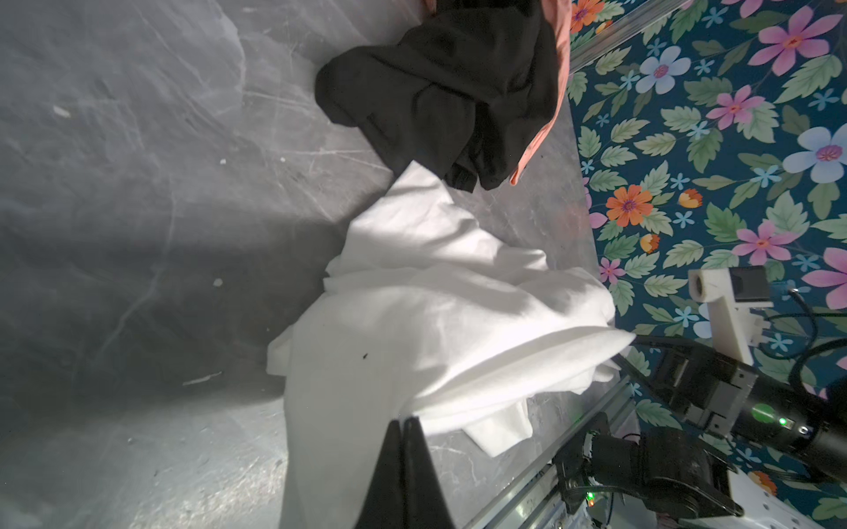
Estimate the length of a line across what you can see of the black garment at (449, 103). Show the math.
True size ≈ 18.3 cm
Endpoints: (372, 145), (554, 47)
Size in pixels = √((554 - 372)² + (145 - 47)²) = 207 px
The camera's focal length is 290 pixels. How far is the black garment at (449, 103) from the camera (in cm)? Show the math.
Distance from the camera = focal length · true size / size in pixels = 290 · 18.3 / 207 = 25.6 cm
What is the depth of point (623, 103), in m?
0.684
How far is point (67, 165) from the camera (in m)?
0.145
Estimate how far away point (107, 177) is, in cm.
15.3
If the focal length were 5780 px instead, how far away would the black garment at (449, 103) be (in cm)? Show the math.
Distance from the camera = focal length · true size / size in pixels = 5780 · 18.3 / 207 = 511.0 cm
